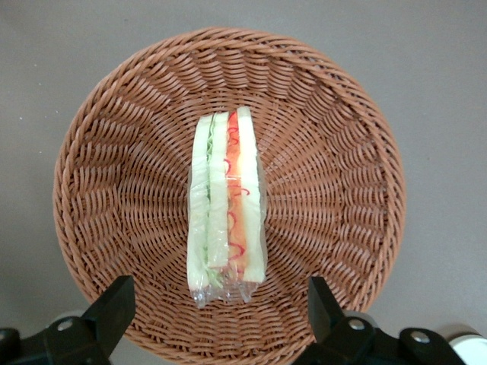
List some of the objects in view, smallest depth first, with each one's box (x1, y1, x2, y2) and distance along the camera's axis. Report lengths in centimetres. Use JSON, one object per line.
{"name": "wrapped sandwich", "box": [186, 106, 267, 308], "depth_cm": 17.8}
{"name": "brown wicker basket", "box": [53, 28, 406, 364], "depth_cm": 28.3}

